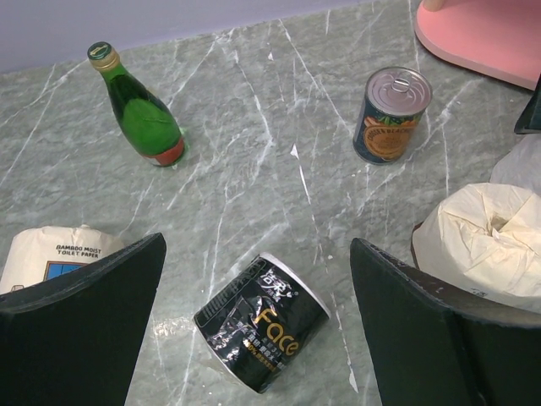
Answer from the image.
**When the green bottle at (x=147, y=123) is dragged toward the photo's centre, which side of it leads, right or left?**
right

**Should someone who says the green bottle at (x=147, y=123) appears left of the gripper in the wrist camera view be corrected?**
no

